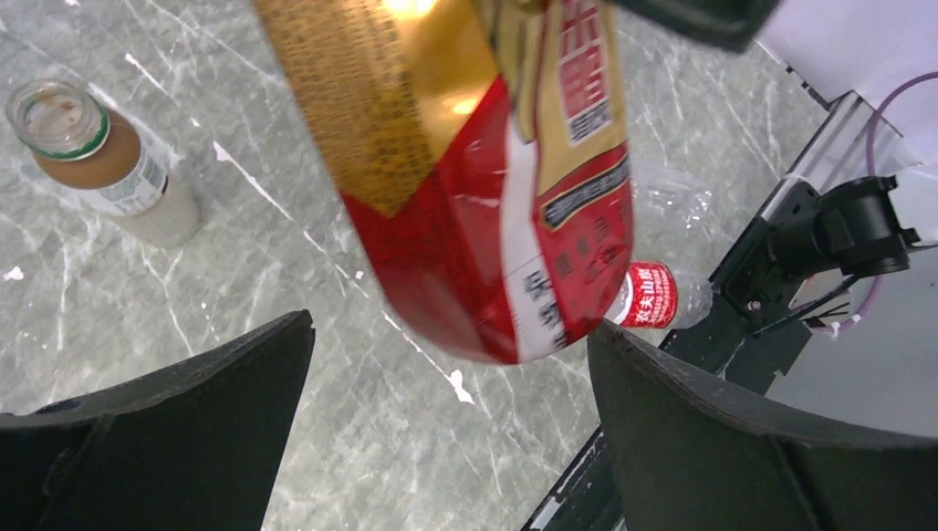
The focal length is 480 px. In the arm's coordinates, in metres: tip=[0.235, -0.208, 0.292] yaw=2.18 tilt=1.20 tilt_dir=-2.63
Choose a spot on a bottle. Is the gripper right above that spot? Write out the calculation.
Bottle: at (86, 146)
Where the gripper would land: (448, 324)
Gap right in the picture ≈ -0.176 m
Gap up in the picture ≈ 0.108 m
Picture right, in the arm's axes = (cos(yaw), sin(yaw)) = (cos(2.18), sin(2.18)) = (-0.572, 0.820)
Picture up, in the arm's axes = (-sin(yaw), cos(yaw)) = (-0.820, -0.572)
Move = gap right × picture right + gap up × picture up = -0.176 × (-0.572, 0.820) + 0.108 × (-0.820, -0.572) = (0.012, -0.206) m
Target = tip + move = (0.235, -0.208) + (0.012, -0.206) = (0.247, -0.414) m
Length of the move = √(0.012² + (-0.206)²) = 0.206 m
Lined up (within 0.02 m)? 0.206 ≥ 0.02, so no
